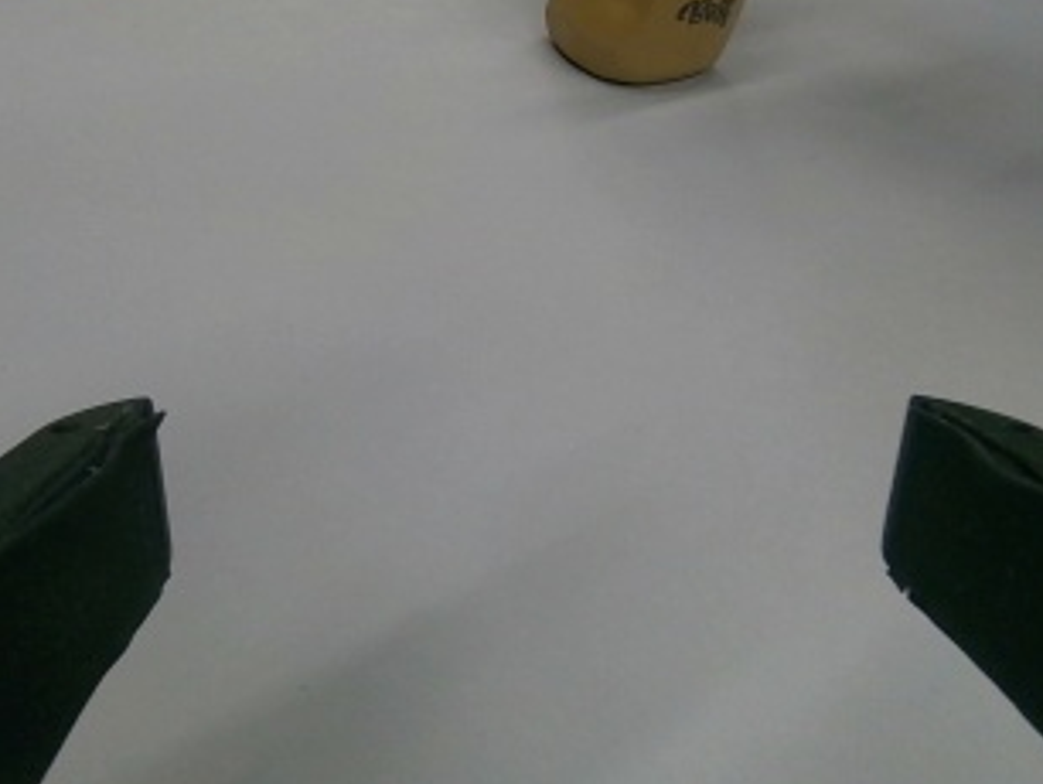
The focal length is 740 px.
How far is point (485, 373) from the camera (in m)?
0.195
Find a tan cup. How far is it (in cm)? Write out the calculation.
Position in the image: (639, 22)
Edge pixels: (550, 27), (734, 27)
Span in pixels = 734 - 550 = 184 px
Actual span ≈ 7.9 cm
Depth = focal length · actual span / span in pixels = 740 · 7.9 / 184 = 31.8 cm
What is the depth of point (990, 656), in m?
0.076
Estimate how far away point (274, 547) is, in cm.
15.4
